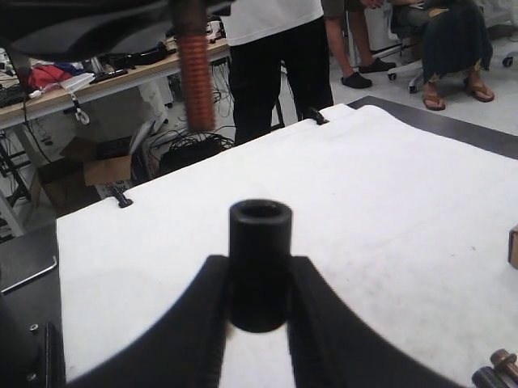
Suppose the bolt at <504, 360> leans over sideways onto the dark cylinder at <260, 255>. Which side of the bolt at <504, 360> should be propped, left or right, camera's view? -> left
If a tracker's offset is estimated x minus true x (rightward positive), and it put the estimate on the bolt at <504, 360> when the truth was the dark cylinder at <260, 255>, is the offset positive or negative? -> positive
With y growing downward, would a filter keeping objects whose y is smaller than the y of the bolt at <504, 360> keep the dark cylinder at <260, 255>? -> yes
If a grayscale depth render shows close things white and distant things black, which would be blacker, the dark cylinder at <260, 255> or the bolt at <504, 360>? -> the bolt
